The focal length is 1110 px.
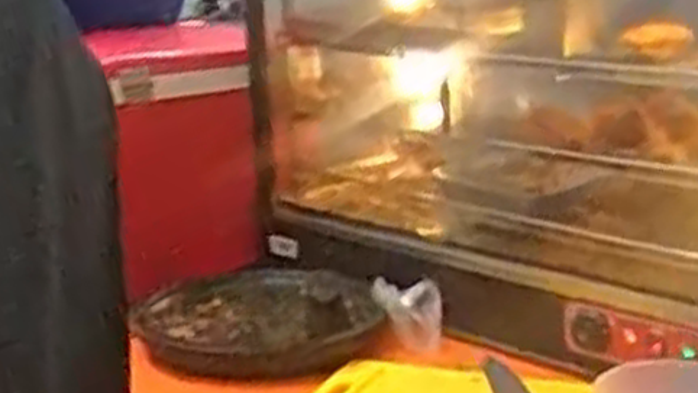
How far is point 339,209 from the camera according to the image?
5.949 feet

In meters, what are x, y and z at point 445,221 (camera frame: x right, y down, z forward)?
(0.145, 0.037, 1.662)

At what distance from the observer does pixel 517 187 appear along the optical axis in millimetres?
1597

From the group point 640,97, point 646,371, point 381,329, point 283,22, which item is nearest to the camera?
point 646,371

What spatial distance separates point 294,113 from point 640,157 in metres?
0.700

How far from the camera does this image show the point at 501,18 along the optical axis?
5.698 ft

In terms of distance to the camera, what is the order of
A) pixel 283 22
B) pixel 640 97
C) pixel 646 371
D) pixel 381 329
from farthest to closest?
pixel 283 22, pixel 381 329, pixel 640 97, pixel 646 371

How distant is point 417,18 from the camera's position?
1.853 meters

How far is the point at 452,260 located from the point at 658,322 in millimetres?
385

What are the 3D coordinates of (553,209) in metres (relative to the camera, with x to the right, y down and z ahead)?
(0.288, 0.018, 1.539)

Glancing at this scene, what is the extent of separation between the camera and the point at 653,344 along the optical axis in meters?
1.340

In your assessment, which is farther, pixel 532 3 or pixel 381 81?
pixel 381 81

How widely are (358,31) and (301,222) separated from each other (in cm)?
34.9

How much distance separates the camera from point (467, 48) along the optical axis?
188.2 centimetres

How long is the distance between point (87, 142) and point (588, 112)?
115.6 cm

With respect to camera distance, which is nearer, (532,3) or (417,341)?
(417,341)

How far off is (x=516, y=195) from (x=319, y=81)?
0.472 metres

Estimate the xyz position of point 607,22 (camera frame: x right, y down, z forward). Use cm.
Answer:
(34.5, -23.4, 145.7)

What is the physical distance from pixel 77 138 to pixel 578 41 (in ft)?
4.191

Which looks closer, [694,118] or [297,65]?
[694,118]

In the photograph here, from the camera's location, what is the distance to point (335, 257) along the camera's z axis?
1.757 metres

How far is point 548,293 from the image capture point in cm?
148.6

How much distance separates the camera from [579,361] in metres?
1.413
